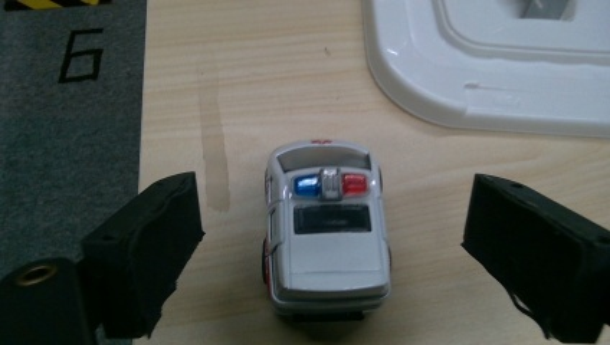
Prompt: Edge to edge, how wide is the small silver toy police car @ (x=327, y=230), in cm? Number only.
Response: 3.3

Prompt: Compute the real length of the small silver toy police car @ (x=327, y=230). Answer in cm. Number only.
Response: 5.3

